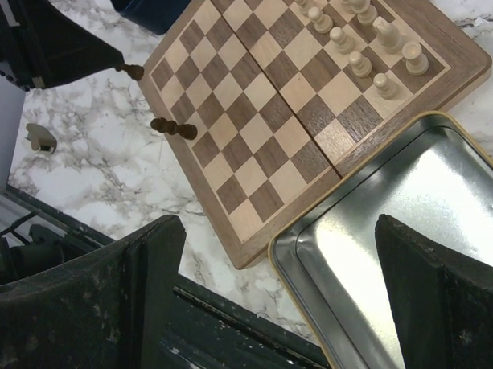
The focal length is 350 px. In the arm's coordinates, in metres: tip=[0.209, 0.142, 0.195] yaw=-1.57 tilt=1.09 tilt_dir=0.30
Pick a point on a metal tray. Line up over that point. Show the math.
Metal tray: pixel (431, 179)
Where the gripper would land: (386, 223)
Error right in the picture ≈ 0.040 m
Error up in the picture ≈ 0.036 m
Picture right, in the arm's axes = (cos(yaw), sin(yaw)) = (cos(-1.57), sin(-1.57)) = (0.001, -1.000)
Picture up, in the arm's axes = (-sin(yaw), cos(yaw)) = (1.000, 0.001)
Move = error right × picture right + error up × picture up = 0.040 × (0.001, -1.000) + 0.036 × (1.000, 0.001) = (0.036, -0.040) m
Goal = tip + move = (0.209, 0.142) + (0.036, -0.040) = (0.245, 0.102) m
Length of the move = √(0.036² + (-0.040)²) = 0.054 m
Already lined up (within 0.02 m)? 0.054 ≥ 0.02, so no
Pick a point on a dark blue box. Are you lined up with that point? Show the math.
Dark blue box: pixel (151, 5)
Where the gripper would land: (386, 223)
Error right in the picture ≈ -0.259 m
Error up in the picture ≈ 0.265 m
Picture right, in the arm's axes = (cos(yaw), sin(yaw)) = (cos(-1.57), sin(-1.57)) = (0.001, -1.000)
Picture up, in the arm's axes = (-sin(yaw), cos(yaw)) = (1.000, 0.001)
Move = error right × picture right + error up × picture up = -0.259 × (0.001, -1.000) + 0.265 × (1.000, 0.001) = (0.265, 0.259) m
Goal = tip + move = (0.209, 0.142) + (0.265, 0.259) = (0.474, 0.401) m
Length of the move = √(0.265² + 0.259²) = 0.371 m
Lined up (within 0.02 m)? 0.371 ≥ 0.02, so no
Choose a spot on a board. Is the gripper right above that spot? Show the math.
Board: pixel (248, 77)
Where the gripper would land: (386, 223)
Error right in the picture ≈ -0.126 m
Error up in the picture ≈ 0.150 m
Picture right, in the arm's axes = (cos(yaw), sin(yaw)) = (cos(-1.57), sin(-1.57)) = (0.001, -1.000)
Picture up, in the arm's axes = (-sin(yaw), cos(yaw)) = (1.000, 0.001)
Move = error right × picture right + error up × picture up = -0.126 × (0.001, -1.000) + 0.150 × (1.000, 0.001) = (0.150, 0.126) m
Goal = tip + move = (0.209, 0.142) + (0.150, 0.126) = (0.359, 0.268) m
Length of the move = √(0.150² + 0.126²) = 0.196 m
Lined up (within 0.02 m)? 0.196 ≥ 0.02, so no
